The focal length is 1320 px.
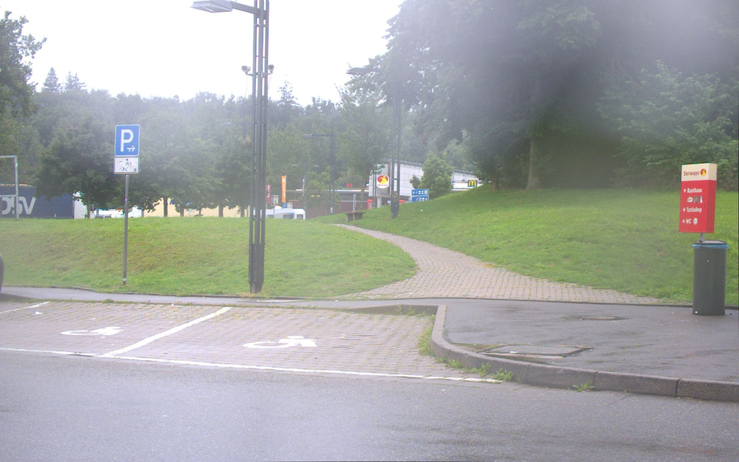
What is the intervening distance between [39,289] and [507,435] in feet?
55.9

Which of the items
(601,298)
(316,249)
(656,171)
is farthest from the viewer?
(656,171)

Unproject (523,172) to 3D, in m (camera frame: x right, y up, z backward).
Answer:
(6.00, 2.05, -50.55)

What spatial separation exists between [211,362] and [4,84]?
51601 millimetres

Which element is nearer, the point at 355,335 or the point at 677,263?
the point at 355,335

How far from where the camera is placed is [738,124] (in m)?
41.2

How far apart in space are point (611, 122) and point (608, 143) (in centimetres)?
168

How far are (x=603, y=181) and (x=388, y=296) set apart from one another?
93.2 ft

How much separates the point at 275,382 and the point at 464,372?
190 centimetres

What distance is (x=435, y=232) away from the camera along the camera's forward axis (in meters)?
38.0

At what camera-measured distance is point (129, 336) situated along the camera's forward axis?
16.7 meters

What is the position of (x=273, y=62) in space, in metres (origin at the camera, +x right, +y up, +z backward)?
(-1.65, 2.86, -23.22)

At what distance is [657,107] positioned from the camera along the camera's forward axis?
4055 cm

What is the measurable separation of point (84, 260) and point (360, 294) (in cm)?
930

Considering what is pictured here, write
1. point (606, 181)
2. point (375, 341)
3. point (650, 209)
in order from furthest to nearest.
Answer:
1. point (606, 181)
2. point (650, 209)
3. point (375, 341)

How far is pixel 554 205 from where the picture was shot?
40.0 meters

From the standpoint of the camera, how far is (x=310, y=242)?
2785 centimetres

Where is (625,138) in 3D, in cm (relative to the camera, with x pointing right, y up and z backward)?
(931, 315, -4753)

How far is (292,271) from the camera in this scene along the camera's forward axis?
25439mm

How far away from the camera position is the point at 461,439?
29.5ft

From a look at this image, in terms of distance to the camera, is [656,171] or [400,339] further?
[656,171]

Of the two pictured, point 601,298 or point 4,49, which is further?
point 4,49

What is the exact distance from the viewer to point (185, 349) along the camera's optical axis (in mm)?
15584
